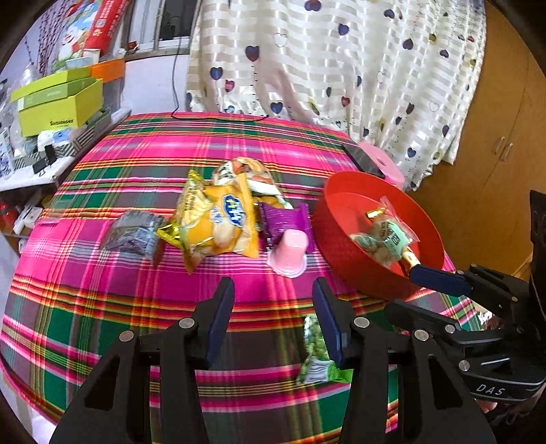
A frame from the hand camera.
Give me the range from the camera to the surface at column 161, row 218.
21.3 cm
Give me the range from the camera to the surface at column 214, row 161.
36.0 cm
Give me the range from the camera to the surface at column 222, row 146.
40.8 cm
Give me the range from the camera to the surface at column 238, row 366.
15.2 cm
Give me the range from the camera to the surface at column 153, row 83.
54.7 cm
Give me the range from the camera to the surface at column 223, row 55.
47.8 cm
